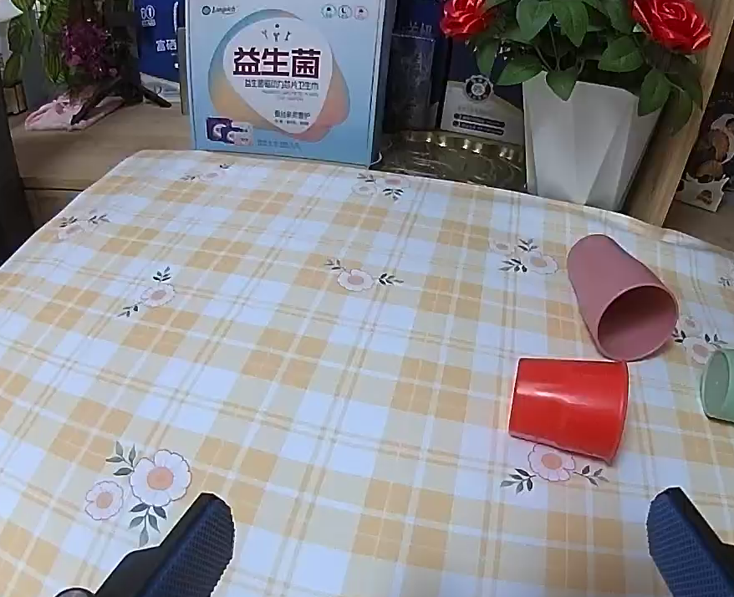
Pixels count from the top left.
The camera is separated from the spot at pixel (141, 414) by 31.4 cm.
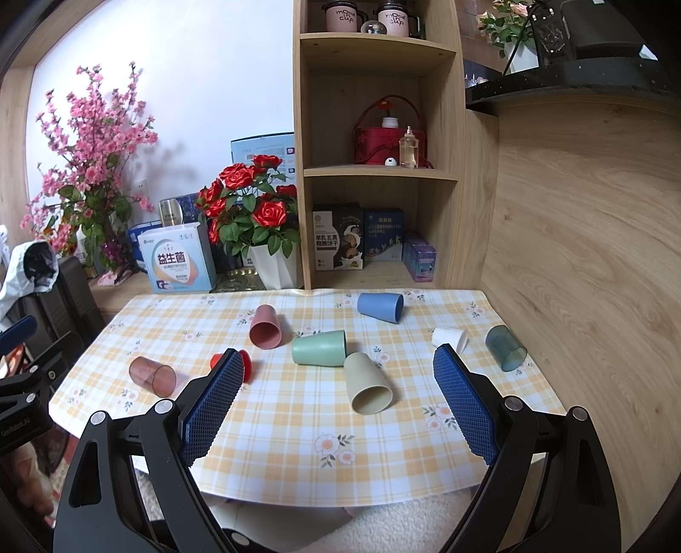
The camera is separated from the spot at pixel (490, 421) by 6.3 cm.
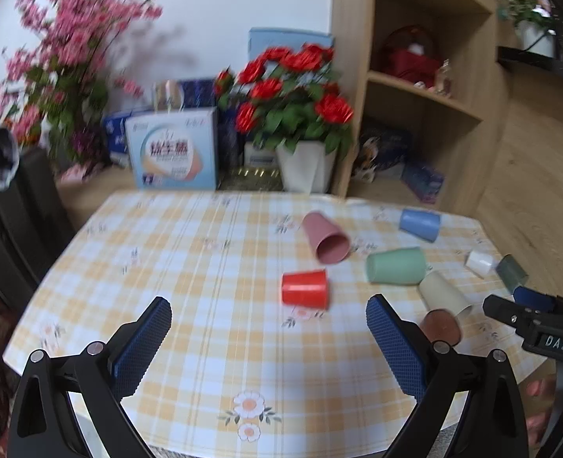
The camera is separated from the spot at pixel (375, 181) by 85.3 cm.
